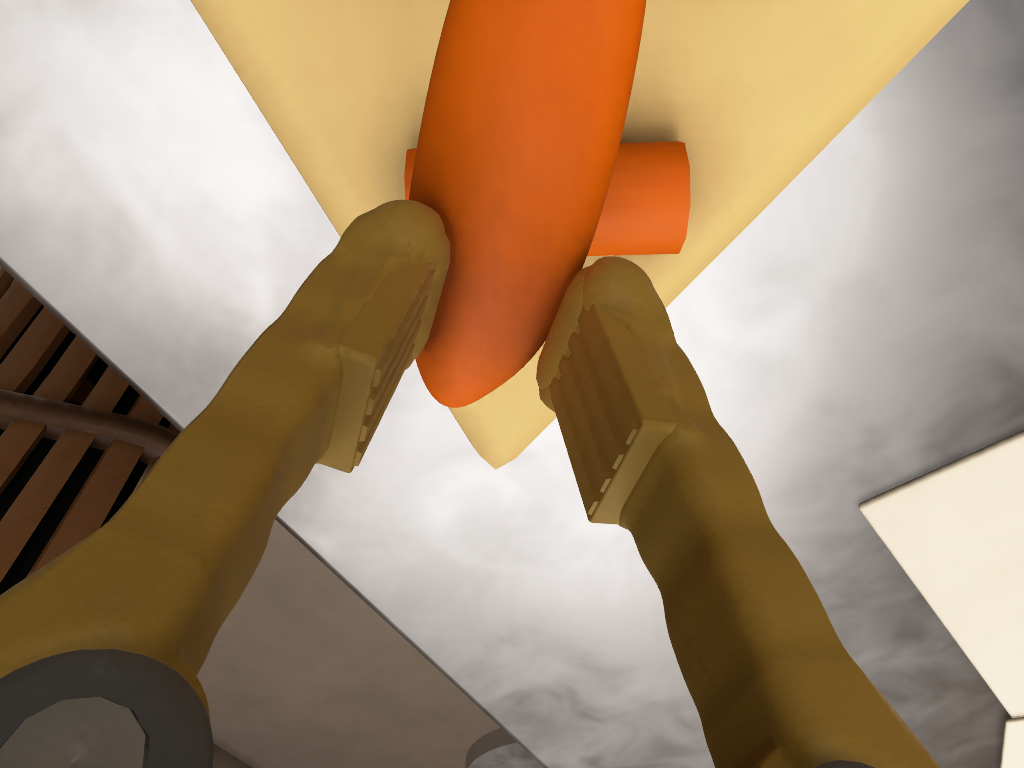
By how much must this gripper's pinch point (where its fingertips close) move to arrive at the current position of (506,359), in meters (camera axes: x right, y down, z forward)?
(0.002, 0.010, 0.003)

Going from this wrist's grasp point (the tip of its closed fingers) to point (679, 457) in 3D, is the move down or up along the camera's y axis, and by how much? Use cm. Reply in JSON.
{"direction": "down", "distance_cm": 2.5}

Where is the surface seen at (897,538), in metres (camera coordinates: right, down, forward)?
(0.184, 0.074, 0.360)

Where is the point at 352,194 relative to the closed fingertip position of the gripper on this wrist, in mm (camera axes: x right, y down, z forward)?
(-39, -35, 62)

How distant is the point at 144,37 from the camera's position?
0.734 ft

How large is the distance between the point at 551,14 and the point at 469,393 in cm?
6.7

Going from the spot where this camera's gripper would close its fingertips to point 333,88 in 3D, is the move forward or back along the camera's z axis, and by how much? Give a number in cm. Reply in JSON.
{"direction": "forward", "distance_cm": 4.5}

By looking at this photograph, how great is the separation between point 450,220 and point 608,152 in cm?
2.7

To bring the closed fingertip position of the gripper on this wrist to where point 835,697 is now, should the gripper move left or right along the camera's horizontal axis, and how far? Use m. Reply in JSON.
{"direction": "right", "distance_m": 0.036}

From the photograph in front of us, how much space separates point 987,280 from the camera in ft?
0.91

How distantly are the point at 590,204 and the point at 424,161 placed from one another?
2.8cm

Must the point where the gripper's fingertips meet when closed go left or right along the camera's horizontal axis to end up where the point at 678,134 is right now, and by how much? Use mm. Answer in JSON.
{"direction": "right", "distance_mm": 44}

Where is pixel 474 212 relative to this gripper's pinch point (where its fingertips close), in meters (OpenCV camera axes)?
(-0.003, -0.013, -0.016)

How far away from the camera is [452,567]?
0.38 m

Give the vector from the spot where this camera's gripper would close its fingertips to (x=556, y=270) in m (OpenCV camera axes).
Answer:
(0.010, -0.004, -0.009)

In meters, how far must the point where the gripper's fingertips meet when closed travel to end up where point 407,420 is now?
0.19

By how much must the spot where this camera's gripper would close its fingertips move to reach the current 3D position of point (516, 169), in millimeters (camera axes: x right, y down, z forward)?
(4, -18, -21)

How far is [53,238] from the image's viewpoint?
264 millimetres

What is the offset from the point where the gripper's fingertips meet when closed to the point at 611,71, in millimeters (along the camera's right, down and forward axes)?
(17, -30, -27)

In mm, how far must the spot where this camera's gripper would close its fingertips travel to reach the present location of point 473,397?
21
